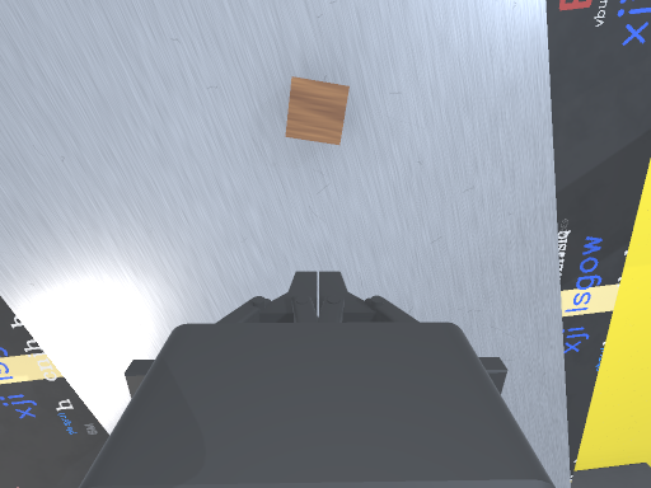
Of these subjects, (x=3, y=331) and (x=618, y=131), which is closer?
(x=618, y=131)

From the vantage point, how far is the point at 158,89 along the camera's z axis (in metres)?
0.166

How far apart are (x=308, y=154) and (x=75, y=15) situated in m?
0.115

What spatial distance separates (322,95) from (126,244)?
0.433 ft

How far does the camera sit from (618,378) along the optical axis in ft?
4.175

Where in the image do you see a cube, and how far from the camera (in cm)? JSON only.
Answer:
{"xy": [317, 111], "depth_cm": 15.0}

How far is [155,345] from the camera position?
0.723 feet

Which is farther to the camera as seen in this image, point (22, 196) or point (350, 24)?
point (22, 196)

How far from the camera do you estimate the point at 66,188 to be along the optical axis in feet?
0.594

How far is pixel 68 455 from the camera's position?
25.4 cm

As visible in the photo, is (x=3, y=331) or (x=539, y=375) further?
(x=539, y=375)

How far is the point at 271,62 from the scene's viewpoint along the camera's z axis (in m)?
0.164

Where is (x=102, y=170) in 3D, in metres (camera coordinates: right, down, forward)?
(-0.112, -0.037, 0.179)

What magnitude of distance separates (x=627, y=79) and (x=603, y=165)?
4.2 centimetres

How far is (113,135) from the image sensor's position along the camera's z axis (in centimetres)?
17.3

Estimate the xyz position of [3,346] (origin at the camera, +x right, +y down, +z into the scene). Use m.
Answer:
(-0.195, 0.062, 0.216)

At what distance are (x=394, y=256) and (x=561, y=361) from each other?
14.5cm

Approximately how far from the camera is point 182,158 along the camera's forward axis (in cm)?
17.8
